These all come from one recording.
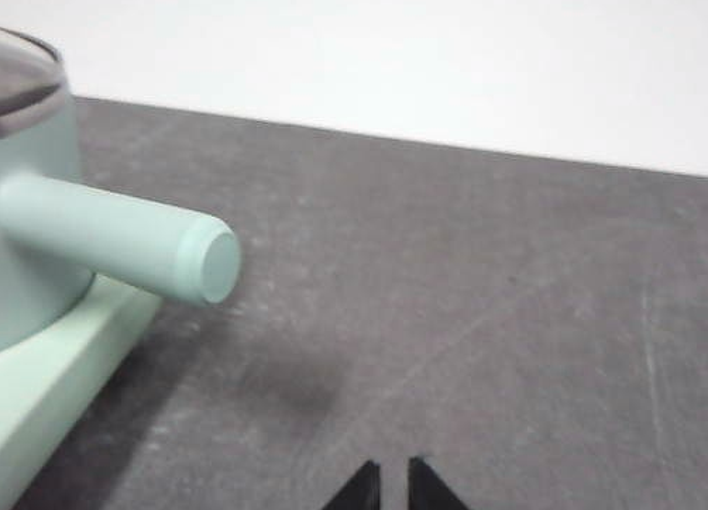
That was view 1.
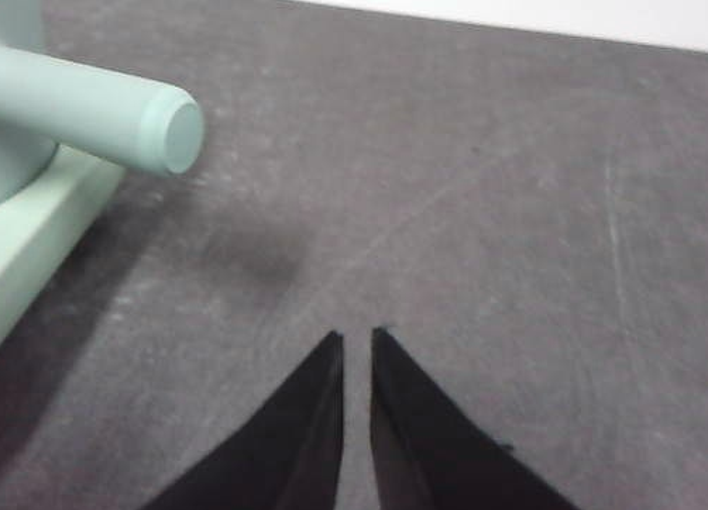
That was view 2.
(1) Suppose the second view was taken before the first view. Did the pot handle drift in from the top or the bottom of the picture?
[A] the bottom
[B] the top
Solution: B
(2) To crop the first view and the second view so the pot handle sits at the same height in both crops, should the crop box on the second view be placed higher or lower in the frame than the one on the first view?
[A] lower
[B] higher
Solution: B
